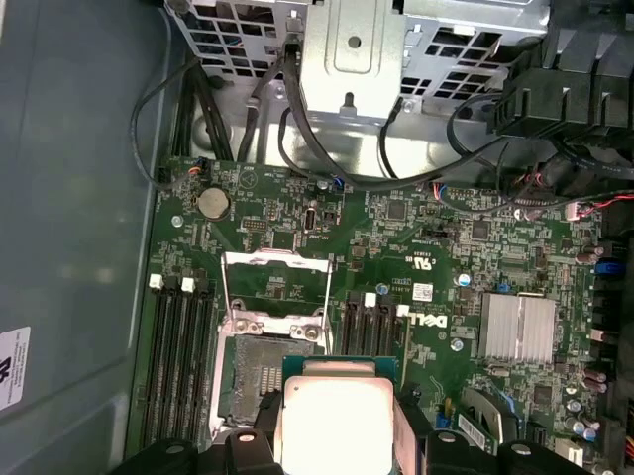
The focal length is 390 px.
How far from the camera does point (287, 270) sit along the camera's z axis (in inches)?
10.38

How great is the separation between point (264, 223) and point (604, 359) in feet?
0.795

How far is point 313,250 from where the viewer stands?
265mm

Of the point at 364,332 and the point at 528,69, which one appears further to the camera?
the point at 364,332

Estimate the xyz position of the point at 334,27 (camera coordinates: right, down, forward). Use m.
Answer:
(0.009, -0.104, 0.188)

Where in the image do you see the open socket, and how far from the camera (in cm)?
(260,371), 25.8 cm

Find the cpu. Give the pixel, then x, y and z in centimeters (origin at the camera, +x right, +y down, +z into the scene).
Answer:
(337, 421), at (0.8, 6.8, 14.9)

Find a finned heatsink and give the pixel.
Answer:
[517,325]

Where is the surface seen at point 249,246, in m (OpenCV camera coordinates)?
(-0.045, 0.003, 0.264)

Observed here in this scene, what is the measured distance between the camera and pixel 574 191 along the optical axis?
0.268 meters

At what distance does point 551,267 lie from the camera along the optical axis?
0.875ft

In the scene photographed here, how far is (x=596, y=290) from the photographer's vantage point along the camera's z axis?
0.864 ft

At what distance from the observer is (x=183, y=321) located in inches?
10.15

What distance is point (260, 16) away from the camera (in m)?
0.204

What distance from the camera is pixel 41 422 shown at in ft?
0.563

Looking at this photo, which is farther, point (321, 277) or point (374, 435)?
point (321, 277)

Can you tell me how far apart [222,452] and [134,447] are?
0.193 metres

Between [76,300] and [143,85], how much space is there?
130mm

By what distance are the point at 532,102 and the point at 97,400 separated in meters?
0.283
